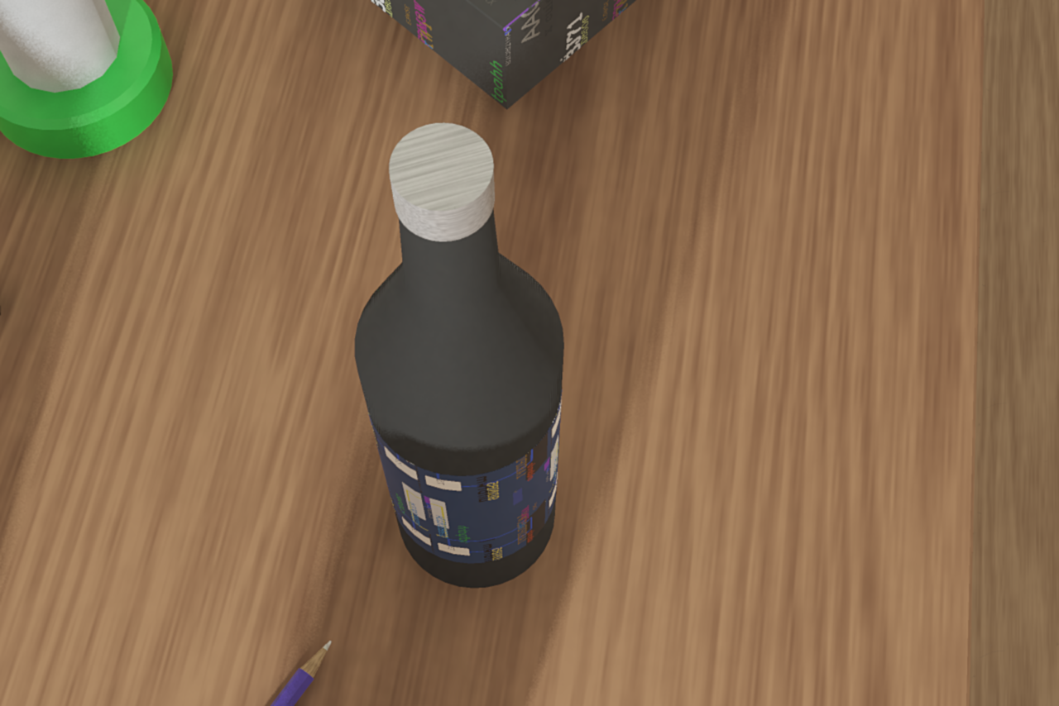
far object the spot at <79, 4> vs the spot at <534, 517>: spot at <79, 4>
far object the bottle at <462, 372> vs the spot at <419, 145>: bottle at <462, 372>
far object the spot at <92, 44> vs the spot at <433, 524>: spot at <92, 44>
range to the spot at <356, 309> (centimetres): 72
